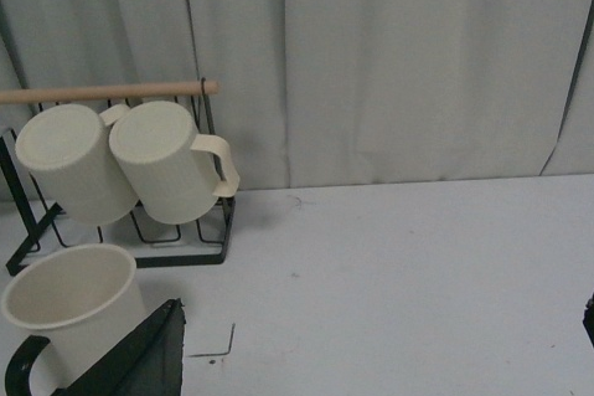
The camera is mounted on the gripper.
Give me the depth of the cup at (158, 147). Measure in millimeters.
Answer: 423 mm
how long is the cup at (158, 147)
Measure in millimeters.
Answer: 119 mm
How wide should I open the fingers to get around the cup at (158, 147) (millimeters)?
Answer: 85 mm
